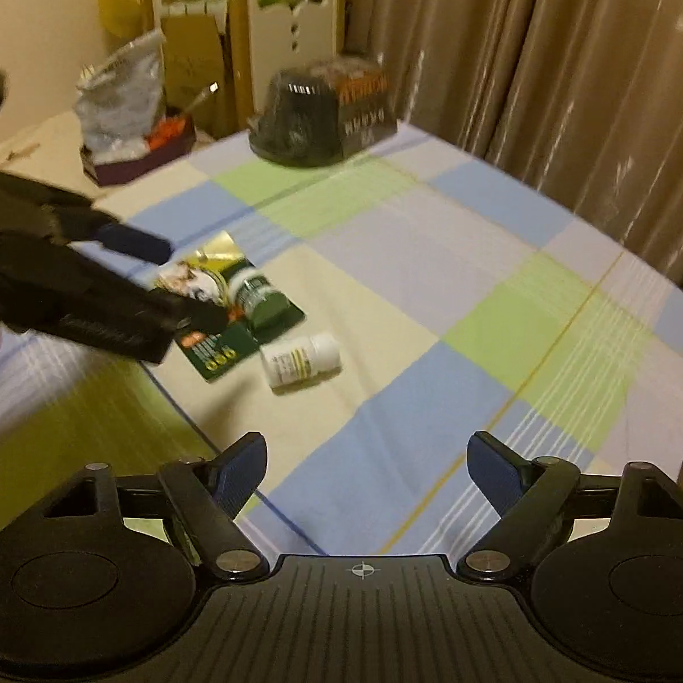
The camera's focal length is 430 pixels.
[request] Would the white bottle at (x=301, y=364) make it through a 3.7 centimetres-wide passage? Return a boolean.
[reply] true
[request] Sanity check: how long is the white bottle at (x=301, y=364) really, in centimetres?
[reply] around 4.8 centimetres
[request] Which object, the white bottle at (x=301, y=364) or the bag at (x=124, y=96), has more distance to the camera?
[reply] The bag, it's more distant.
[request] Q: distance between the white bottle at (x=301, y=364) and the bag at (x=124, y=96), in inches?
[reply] About 39.4 inches apart.
